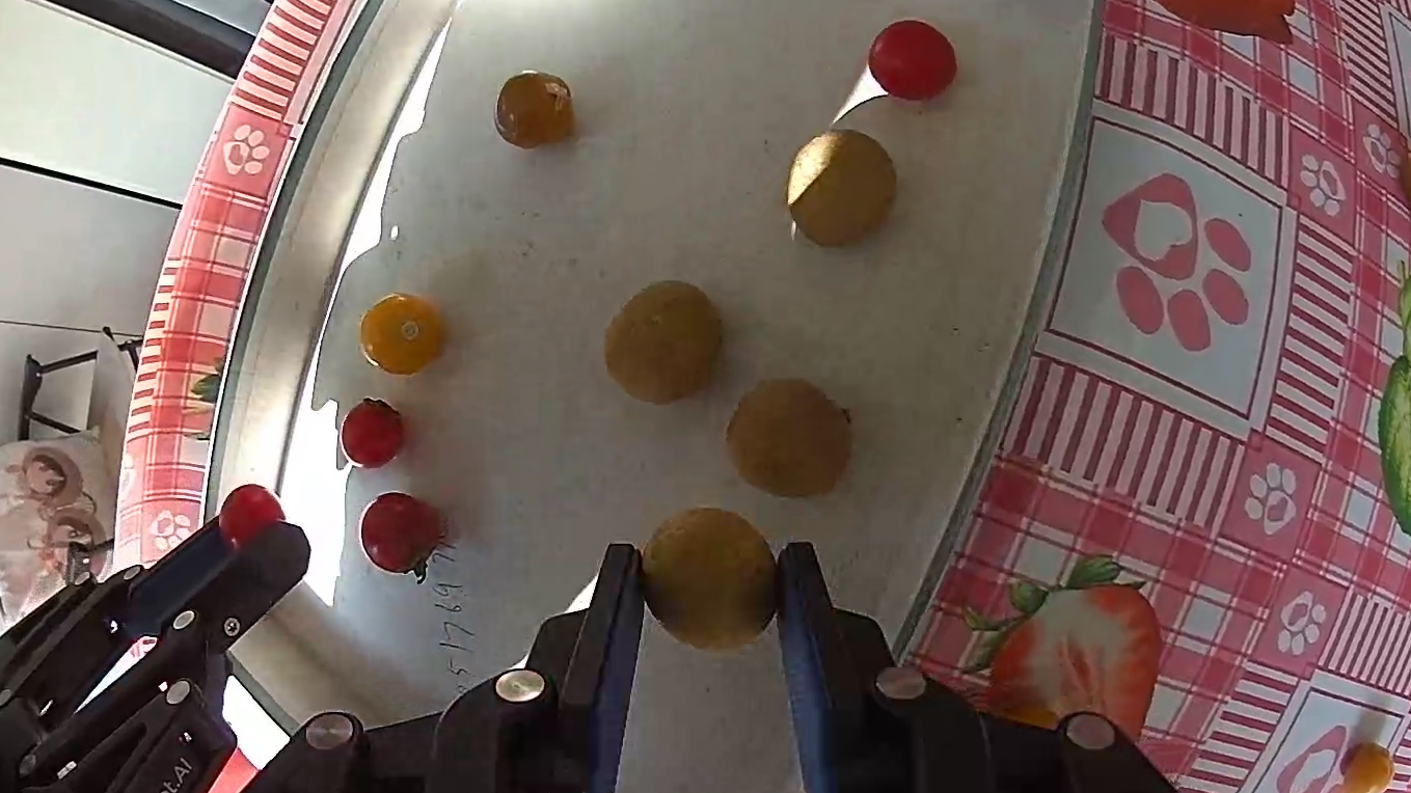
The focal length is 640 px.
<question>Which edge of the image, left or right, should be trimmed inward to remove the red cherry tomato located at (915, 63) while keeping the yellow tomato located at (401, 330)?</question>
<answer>right</answer>
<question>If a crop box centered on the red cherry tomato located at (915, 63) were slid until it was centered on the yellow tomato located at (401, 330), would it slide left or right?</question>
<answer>left</answer>
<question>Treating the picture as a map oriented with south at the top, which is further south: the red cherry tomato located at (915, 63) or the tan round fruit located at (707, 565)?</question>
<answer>the red cherry tomato</answer>
